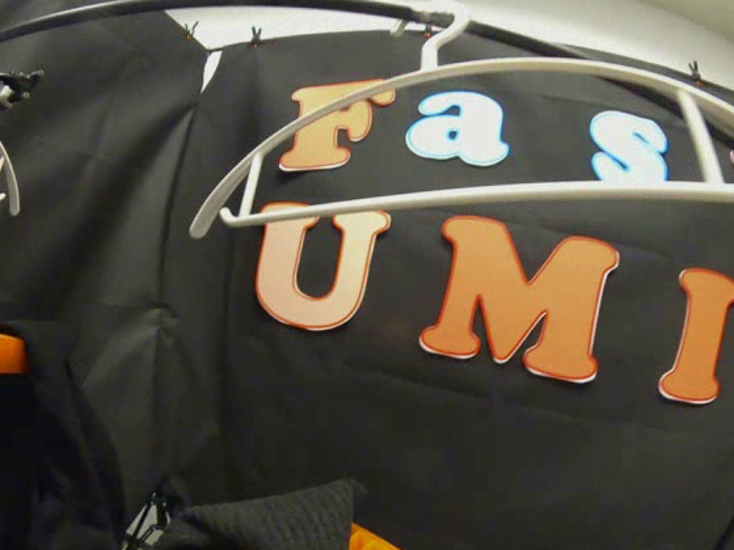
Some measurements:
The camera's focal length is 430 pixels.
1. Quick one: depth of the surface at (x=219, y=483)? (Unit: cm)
That's 97.3 cm.
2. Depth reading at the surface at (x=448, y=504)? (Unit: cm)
Looks like 75.7 cm.
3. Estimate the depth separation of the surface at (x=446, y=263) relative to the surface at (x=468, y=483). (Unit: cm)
By about 15.8 cm.
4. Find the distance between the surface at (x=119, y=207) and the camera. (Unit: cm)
It's 96.4 cm away.
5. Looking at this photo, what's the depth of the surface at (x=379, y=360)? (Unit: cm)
Around 90.8 cm.
